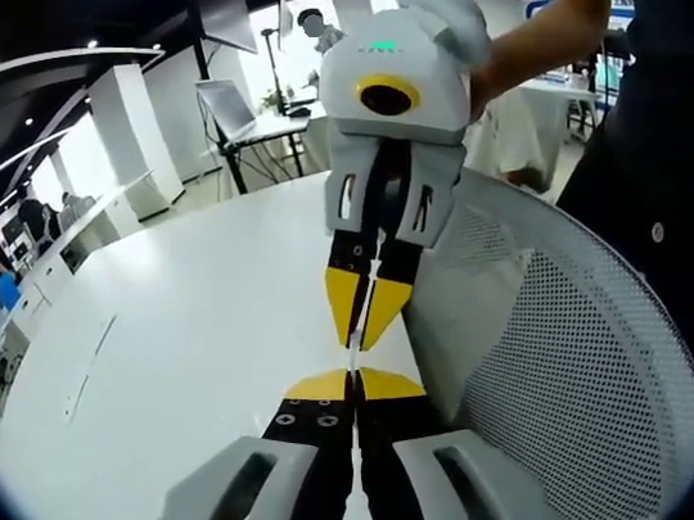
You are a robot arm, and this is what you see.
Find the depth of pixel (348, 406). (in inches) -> 3.4 inches
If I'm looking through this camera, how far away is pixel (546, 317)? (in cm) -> 15.6 centimeters
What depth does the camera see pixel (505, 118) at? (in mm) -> 708 millimeters
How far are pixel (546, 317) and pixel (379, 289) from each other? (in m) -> 0.129 meters
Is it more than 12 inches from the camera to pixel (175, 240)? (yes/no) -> Yes
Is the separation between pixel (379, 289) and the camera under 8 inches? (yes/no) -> Yes
